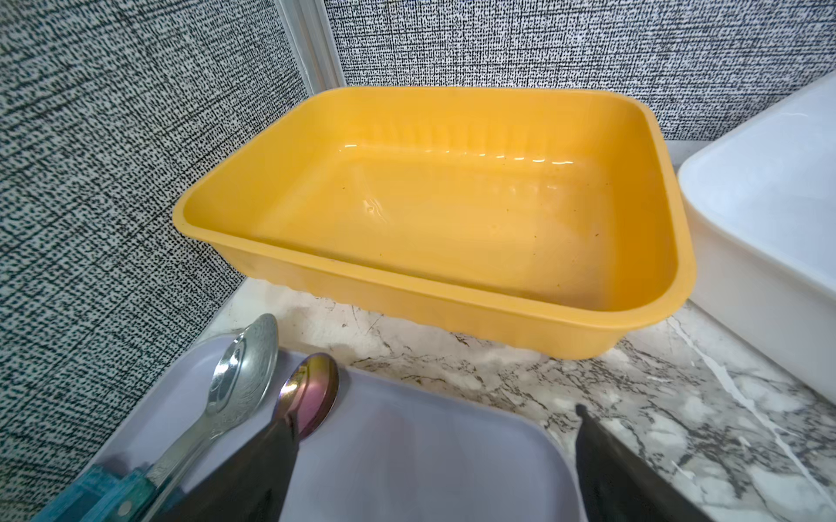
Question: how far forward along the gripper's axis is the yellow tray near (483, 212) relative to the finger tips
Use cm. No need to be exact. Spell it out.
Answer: Twenty centimetres

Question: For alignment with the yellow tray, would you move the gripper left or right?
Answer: Right

